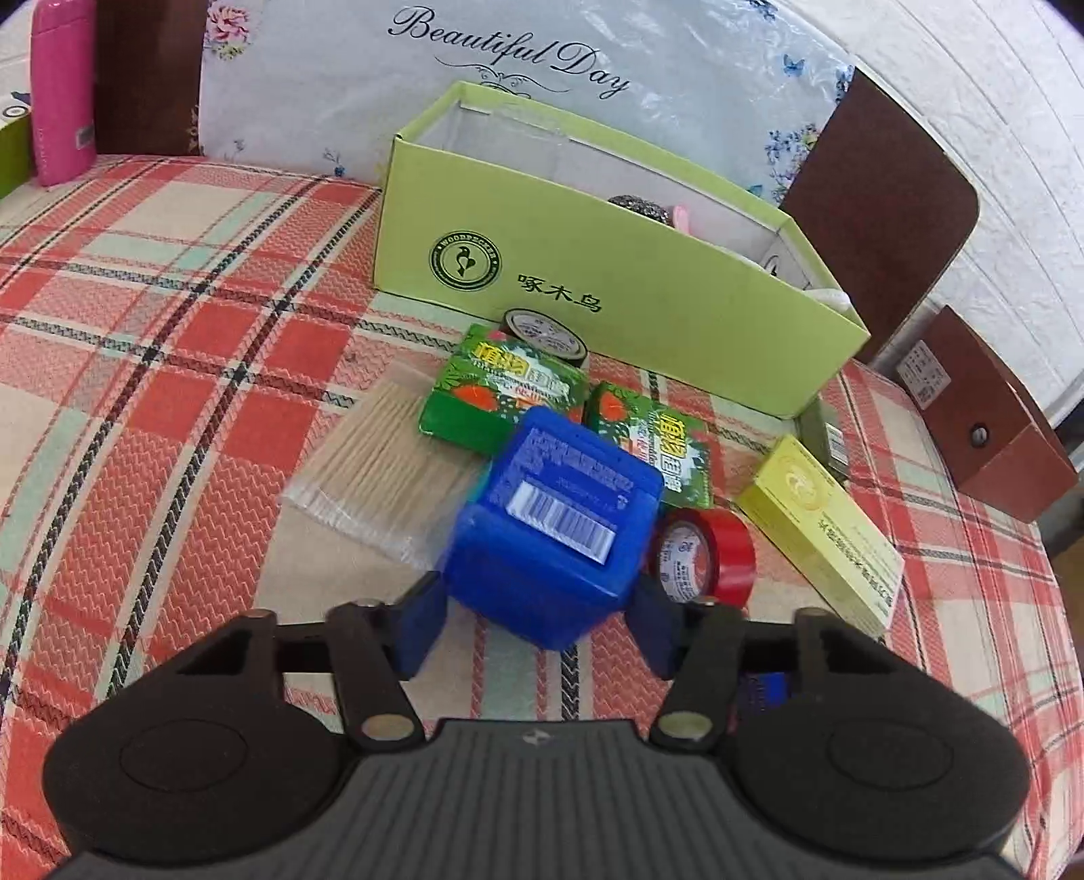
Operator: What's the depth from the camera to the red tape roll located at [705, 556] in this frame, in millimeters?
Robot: Approximately 175 millimeters.
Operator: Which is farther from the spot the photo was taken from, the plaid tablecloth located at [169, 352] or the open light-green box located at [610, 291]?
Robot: The open light-green box.
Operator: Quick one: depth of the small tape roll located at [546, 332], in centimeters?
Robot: Approximately 24.5 centimeters.
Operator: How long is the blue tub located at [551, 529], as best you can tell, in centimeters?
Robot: Approximately 6.7 centimeters.
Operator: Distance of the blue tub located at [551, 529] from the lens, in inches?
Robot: Approximately 5.2 inches.
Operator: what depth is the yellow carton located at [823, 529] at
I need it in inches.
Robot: Approximately 9.3 inches.
